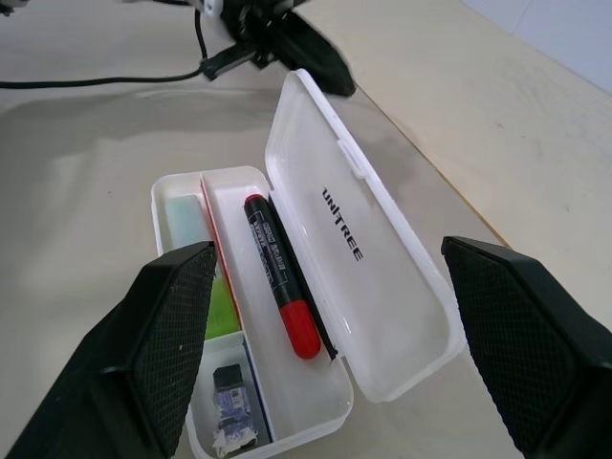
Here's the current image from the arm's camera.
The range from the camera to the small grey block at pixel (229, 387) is 18.5 cm.
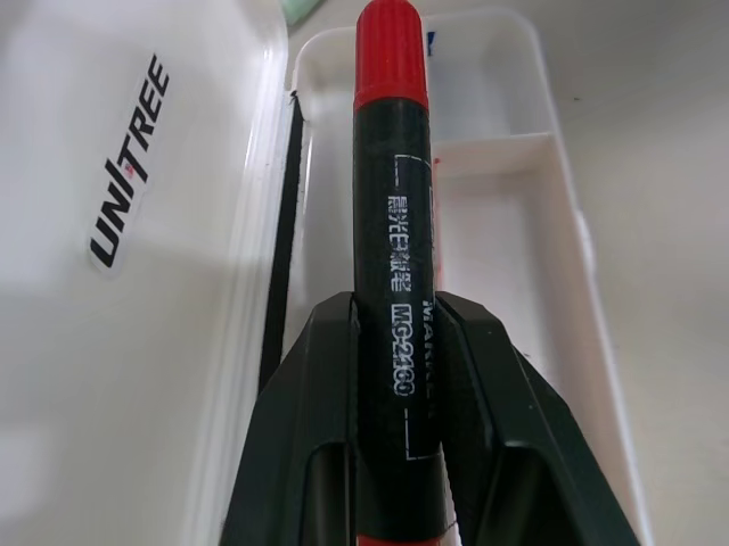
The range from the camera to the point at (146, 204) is 10.0 cm.
